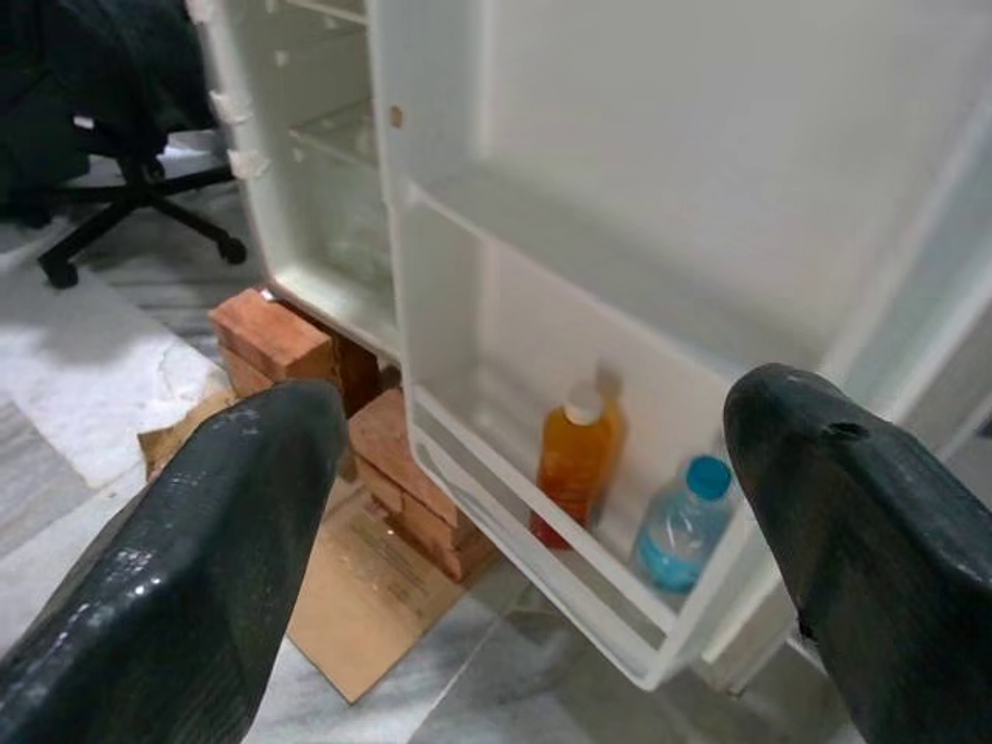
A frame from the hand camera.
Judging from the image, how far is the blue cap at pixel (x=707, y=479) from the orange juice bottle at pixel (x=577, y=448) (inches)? Around 4.6 in, point to point.
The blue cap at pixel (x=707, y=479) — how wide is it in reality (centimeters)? About 2.8 cm.
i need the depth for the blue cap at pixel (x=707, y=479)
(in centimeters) Roughly 42.3 cm.
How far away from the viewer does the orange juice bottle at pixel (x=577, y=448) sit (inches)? The camera is 20.2 in from the orange juice bottle at pixel (x=577, y=448).
